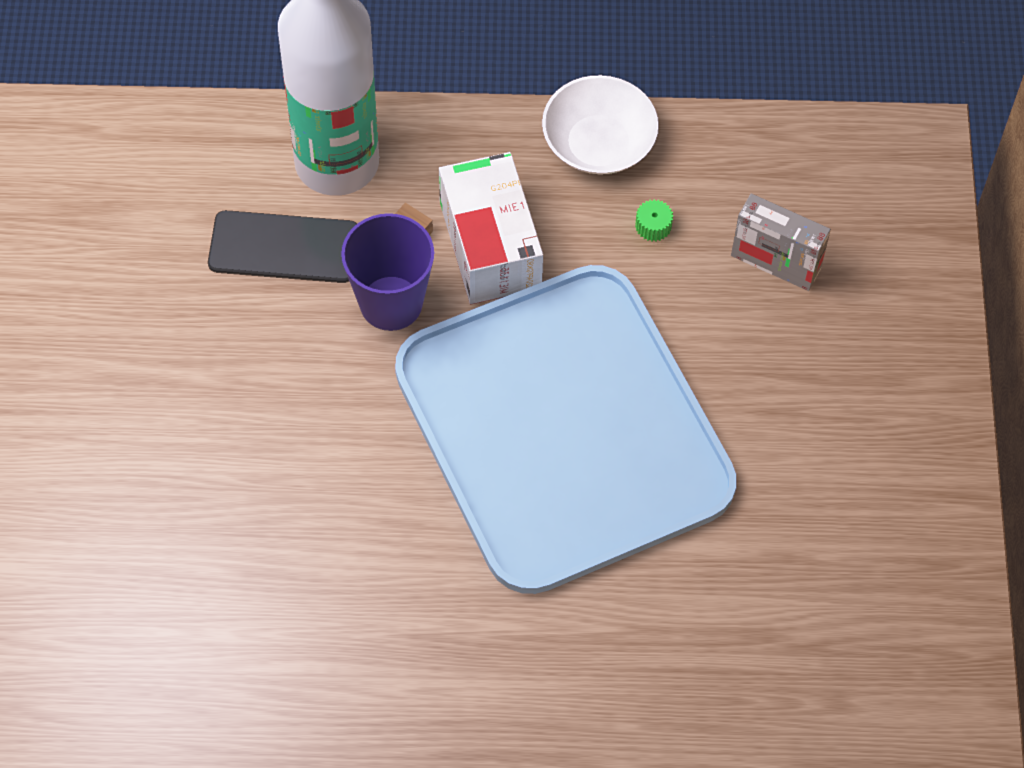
Guess how far the spot at <493, 402> is from the lens. Answer in m. Reply in plain English.

Measured from the camera, the spot at <493, 402> is 2.34 meters away.

In this picture, how far from the camera is the gear at <654, 220> (m)? Reply in plain English.

The gear at <654, 220> appears at a camera distance of 2.42 meters.

Length of the straight line joining the phone at <279, 246> and the bowl at <600, 124> (m)? Reply in plain English.

The real-world distance between the phone at <279, 246> and the bowl at <600, 124> is approximately 0.36 meters.

Give me the depth of the spot at <31, 199>. Answer in m. Reply in plain English.

The spot at <31, 199> lies at roughly 2.45 meters from the camera.

